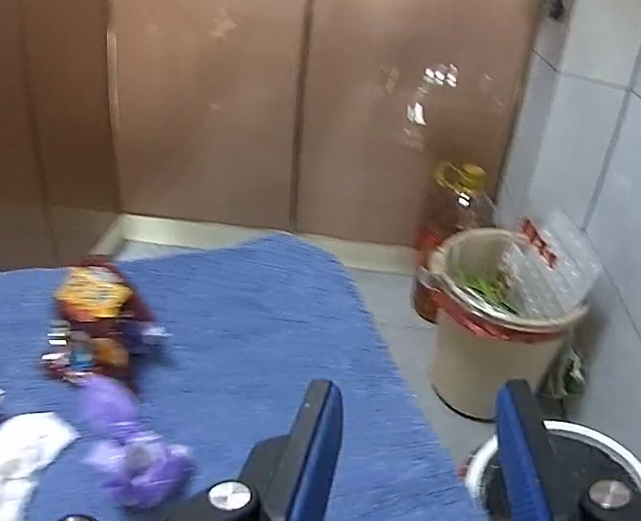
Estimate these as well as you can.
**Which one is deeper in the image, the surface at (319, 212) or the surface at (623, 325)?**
The surface at (319, 212).

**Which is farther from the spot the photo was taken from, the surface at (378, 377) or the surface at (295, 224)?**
The surface at (295, 224).

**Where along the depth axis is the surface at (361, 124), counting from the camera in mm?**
1085 millimeters.

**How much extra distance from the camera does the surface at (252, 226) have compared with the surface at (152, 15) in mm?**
263 millimeters.

